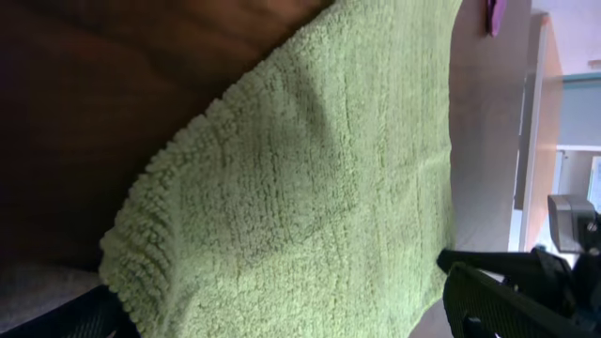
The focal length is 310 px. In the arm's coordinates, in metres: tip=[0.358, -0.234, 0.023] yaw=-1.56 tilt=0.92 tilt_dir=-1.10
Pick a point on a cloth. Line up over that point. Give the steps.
Cloth: pixel (280, 234)
Spot straight below the gripper: (235, 252)
Offset right in the picture ~ 0.023 m
Offset up in the picture ~ 0.003 m
Picture right, in the arm's axes = (cos(yaw), sin(yaw)) = (cos(-1.56), sin(-1.56)) = (0.011, -1.000)
Picture up, in the arm's axes = (-sin(yaw), cos(yaw)) = (1.000, 0.011)
Move = offset right * picture right + offset up * picture up = 0.023 * (0.011, -1.000) + 0.003 * (1.000, 0.011) = (0.003, -0.023) m
New position = tip + move = (0.358, -0.234) + (0.003, -0.023) = (0.361, -0.257) m
Length of the move = sqrt(0.003**2 + (-0.023)**2) = 0.023 m
Already lined up (within 0.02 m)? 0.023 >= 0.02, so no
